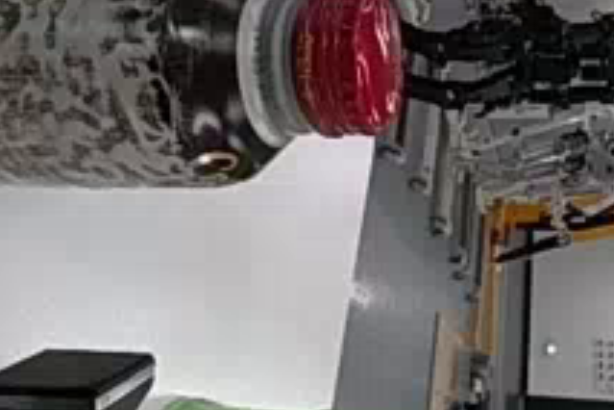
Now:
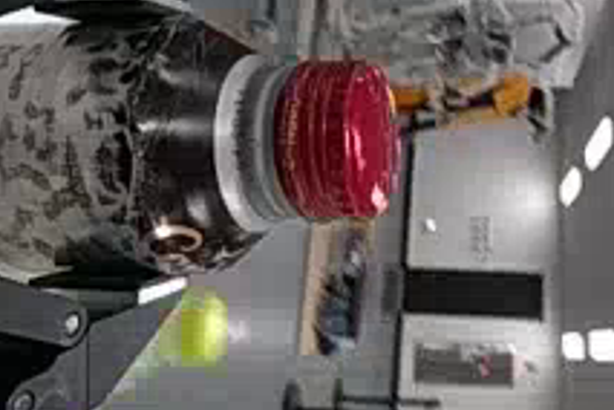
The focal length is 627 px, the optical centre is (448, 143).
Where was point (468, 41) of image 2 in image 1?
[590, 158]
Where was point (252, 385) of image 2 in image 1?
out of view
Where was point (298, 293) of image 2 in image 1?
out of view
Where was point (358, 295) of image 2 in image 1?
out of view
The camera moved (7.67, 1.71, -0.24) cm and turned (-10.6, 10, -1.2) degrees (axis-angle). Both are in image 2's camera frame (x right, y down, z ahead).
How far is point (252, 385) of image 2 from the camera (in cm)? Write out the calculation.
Same point in image 1: out of view, so can't triangulate
Depth by eye ≈ 311.4 cm
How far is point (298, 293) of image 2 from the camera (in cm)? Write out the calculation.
Same point in image 1: out of view, so can't triangulate
Depth by eye ≈ 384.3 cm
